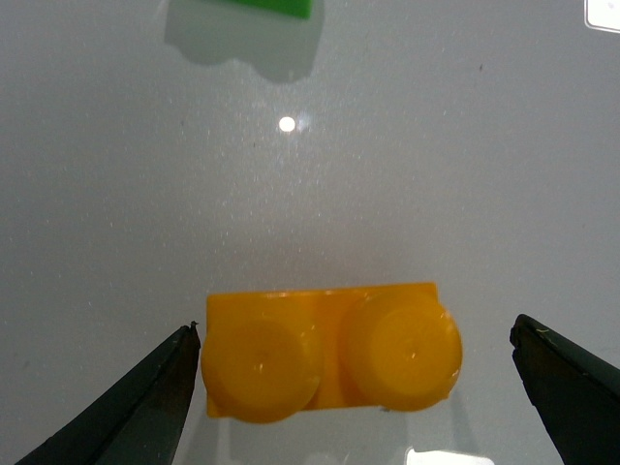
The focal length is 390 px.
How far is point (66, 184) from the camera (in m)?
0.145
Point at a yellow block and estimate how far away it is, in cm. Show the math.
Location: (287, 353)
Endpoints: (202, 360), (461, 346)
Apparent size = √((461 − 202)² + (360 − 346)²) = 259 px
Physical size ≈ 5.5 cm
Distance from the camera = focal length × physical size ÷ apparent size = 390 × 5.5 ÷ 259 = 8.3 cm
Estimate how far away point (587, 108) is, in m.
0.168
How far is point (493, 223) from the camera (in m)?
0.154
